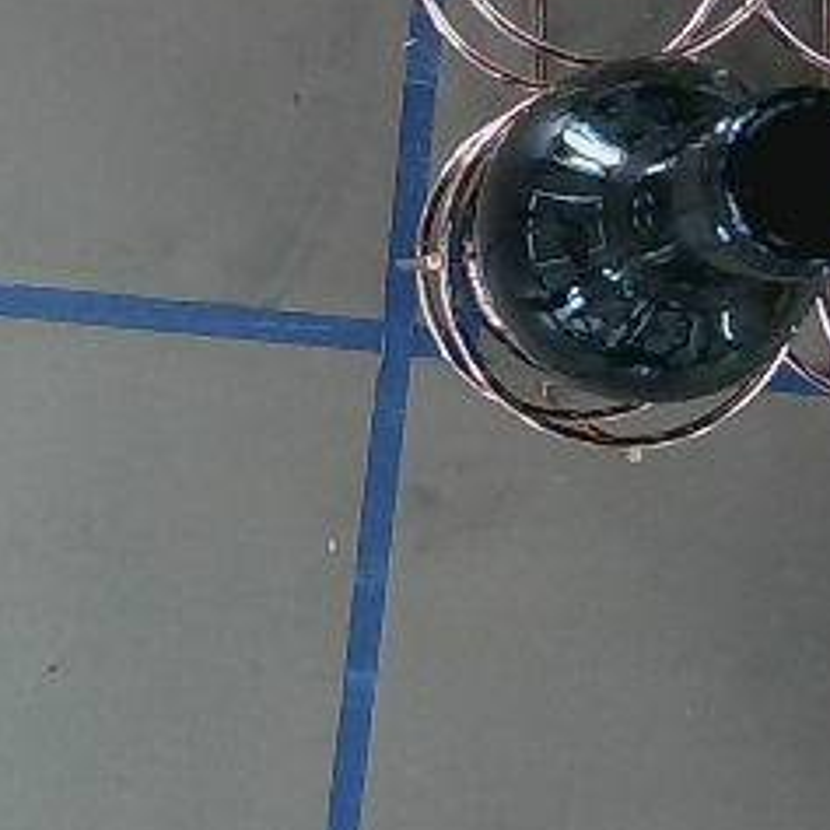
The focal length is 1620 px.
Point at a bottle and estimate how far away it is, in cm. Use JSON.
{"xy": [737, 225], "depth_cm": 23.1}
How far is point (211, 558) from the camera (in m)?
0.484
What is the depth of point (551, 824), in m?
0.488
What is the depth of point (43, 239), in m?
0.480
